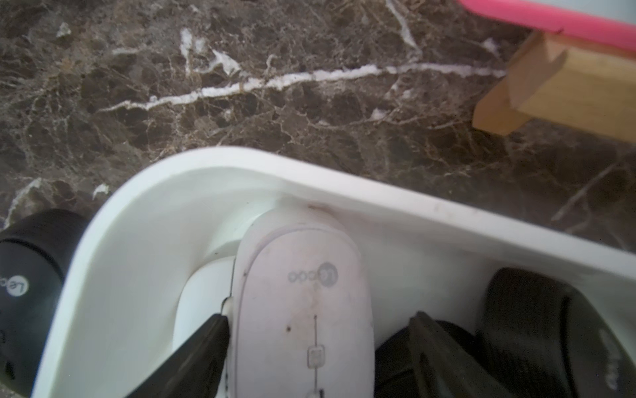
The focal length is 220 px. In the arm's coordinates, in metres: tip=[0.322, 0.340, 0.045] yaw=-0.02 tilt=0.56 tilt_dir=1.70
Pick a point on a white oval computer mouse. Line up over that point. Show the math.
White oval computer mouse: at (303, 292)
Spot straight below the gripper: (316, 327)
Offset right in the image ≈ -0.003 m
Offset up in the image ≈ 0.019 m
Image right, in the arm's axes = (cos(yaw), sin(yaw)) = (cos(-0.02), sin(-0.02)) = (1.000, -0.020)
Image up, in the arm's axes = (-sin(yaw), cos(yaw)) = (0.020, 1.000)
Move = offset right · image right + offset up · image up = -0.003 · (1.000, -0.020) + 0.019 · (0.020, 1.000) = (-0.003, 0.019) m
New position = tip + move = (0.322, 0.340) + (-0.003, 0.019) = (0.319, 0.359) m
Distance to move = √((-0.003)² + 0.019²) = 0.019 m
Lined up already (within 0.02 m)? 0.019 < 0.02, so yes
